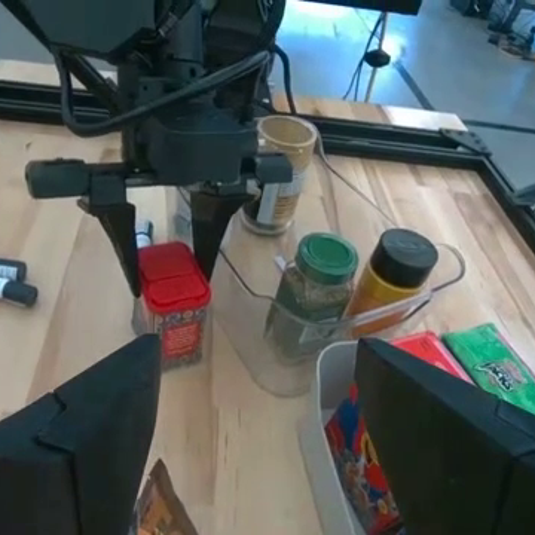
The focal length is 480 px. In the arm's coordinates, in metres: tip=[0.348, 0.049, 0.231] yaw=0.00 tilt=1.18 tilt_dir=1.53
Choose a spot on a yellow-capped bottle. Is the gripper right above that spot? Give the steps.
Yellow-capped bottle: at (388, 284)
Going straight down, the gripper lands: below the picture
Gap right in the picture ≈ 0.132 m
Gap up in the picture ≈ 0.193 m
Picture right, in the arm's axes = (cos(yaw), sin(yaw)) = (cos(0.00), sin(0.00)) = (1.000, 0.000)
Picture up, in the arm's axes = (-sin(yaw), cos(yaw)) = (0.000, 1.000)
Move = gap right × picture right + gap up × picture up = 0.132 × (1.000, 0.000) + 0.193 × (0.000, 1.000) = (0.132, 0.193) m
Target = tip + move = (0.348, 0.049) + (0.132, 0.193) = (0.480, 0.242) m
Length of the move = √(0.132² + 0.193²) = 0.234 m
Lined up (within 0.02 m)? 0.234 ≥ 0.02, so no
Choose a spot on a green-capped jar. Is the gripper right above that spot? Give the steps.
Green-capped jar: at (315, 297)
Going straight down, the gripper lands: below the picture
Gap right in the picture ≈ 0.075 m
Gap up in the picture ≈ 0.178 m
Picture right, in the arm's axes = (cos(yaw), sin(yaw)) = (cos(0.00), sin(0.00)) = (1.000, 0.000)
Picture up, in the arm's axes = (-sin(yaw), cos(yaw)) = (0.000, 1.000)
Move = gap right × picture right + gap up × picture up = 0.075 × (1.000, 0.000) + 0.178 × (0.000, 1.000) = (0.075, 0.178) m
Target = tip + move = (0.348, 0.049) + (0.075, 0.178) = (0.423, 0.227) m
Length of the move = √(0.075² + 0.178²) = 0.193 m
Lined up (within 0.02 m)? 0.193 ≥ 0.02, so no
